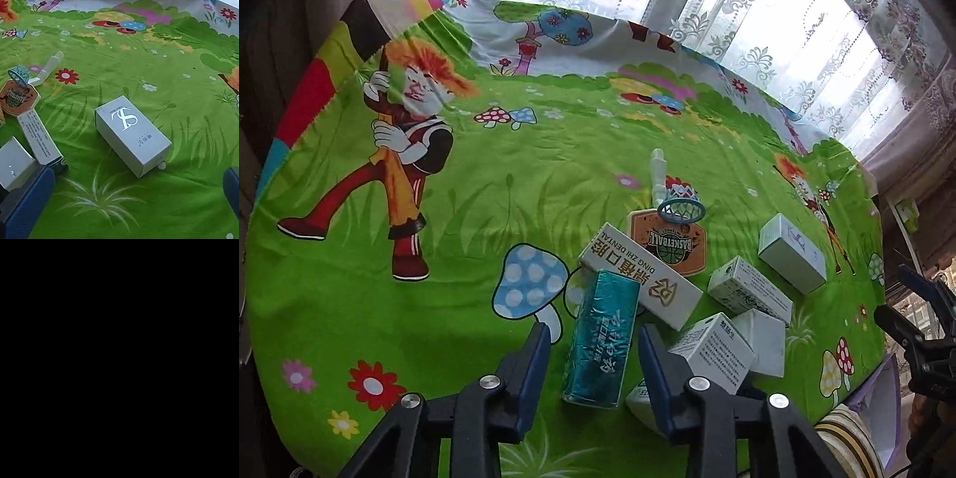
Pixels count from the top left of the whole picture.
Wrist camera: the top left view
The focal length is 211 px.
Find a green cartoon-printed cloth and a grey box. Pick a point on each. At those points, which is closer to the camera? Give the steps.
Green cartoon-printed cloth: pixel (170, 64), depth ≈ 36.4 cm
Grey box: pixel (133, 135), depth ≈ 21.7 cm
Compare the depths: 21.7 < 36.4
Answer: grey box
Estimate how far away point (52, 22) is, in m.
0.406
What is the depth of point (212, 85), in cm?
34.8
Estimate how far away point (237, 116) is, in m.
0.310
